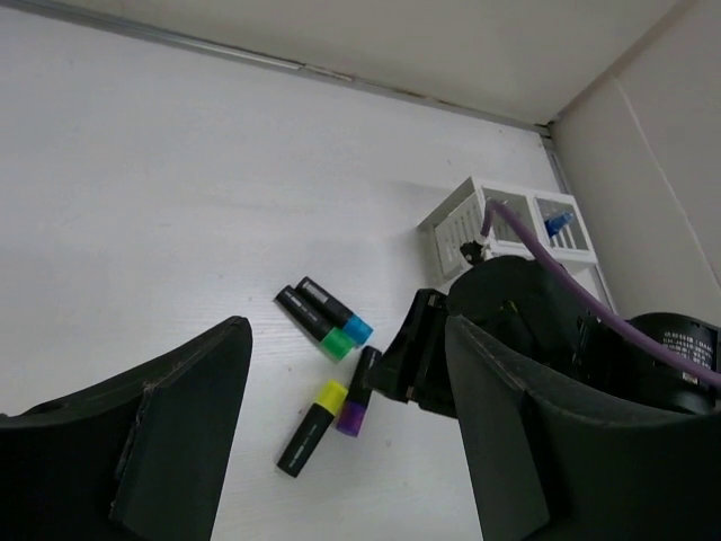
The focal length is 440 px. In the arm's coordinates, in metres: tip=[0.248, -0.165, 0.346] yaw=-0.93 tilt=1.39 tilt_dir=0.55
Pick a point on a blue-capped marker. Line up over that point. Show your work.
Blue-capped marker: pixel (358, 331)
Where the gripper would land: (209, 440)
Gap right in the picture ~ 0.150 m
Gap up in the picture ~ 0.128 m
Picture right, in the arm's axes = (cos(yaw), sin(yaw)) = (cos(-0.93), sin(-0.93)) = (0.598, -0.802)
Picture up, in the arm's axes = (-sin(yaw), cos(yaw)) = (0.802, 0.598)
Move = gap right * picture right + gap up * picture up = 0.150 * (0.598, -0.802) + 0.128 * (0.802, 0.598) = (0.192, -0.044) m
Goal = tip + move = (0.248, -0.165) + (0.192, -0.044) = (0.440, -0.209) m
Distance to move = sqrt(0.192**2 + (-0.044)**2) = 0.197 m
Lined up before the move (within 0.02 m)? 0.197 >= 0.02, so no
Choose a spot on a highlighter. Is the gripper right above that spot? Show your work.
Highlighter: pixel (327, 406)
Where the gripper would land: (209, 440)
Gap right in the picture ~ 0.114 m
Gap up in the picture ~ 0.039 m
Picture right, in the arm's axes = (cos(yaw), sin(yaw)) = (cos(-0.93), sin(-0.93)) = (0.598, -0.802)
Picture up, in the arm's axes = (-sin(yaw), cos(yaw)) = (0.802, 0.598)
Move = gap right * picture right + gap up * picture up = 0.114 * (0.598, -0.802) + 0.039 * (0.802, 0.598) = (0.099, -0.068) m
Goal = tip + move = (0.248, -0.165) + (0.099, -0.068) = (0.347, -0.233) m
Distance to move = sqrt(0.099**2 + (-0.068)**2) = 0.120 m
Lined up (within 0.02 m)? 0.120 >= 0.02, so no
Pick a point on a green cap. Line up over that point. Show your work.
Green cap: pixel (336, 343)
Where the gripper would land: (209, 440)
Gap right in the picture ~ 0.122 m
Gap up in the picture ~ 0.110 m
Picture right, in the arm's axes = (cos(yaw), sin(yaw)) = (cos(-0.93), sin(-0.93)) = (0.598, -0.802)
Picture up, in the arm's axes = (-sin(yaw), cos(yaw)) = (0.802, 0.598)
Move = gap right * picture right + gap up * picture up = 0.122 * (0.598, -0.802) + 0.110 * (0.802, 0.598) = (0.161, -0.032) m
Goal = tip + move = (0.248, -0.165) + (0.161, -0.032) = (0.409, -0.197) m
Distance to move = sqrt(0.161**2 + (-0.032)**2) = 0.164 m
Lined up before the move (within 0.02 m)? 0.164 >= 0.02, so no
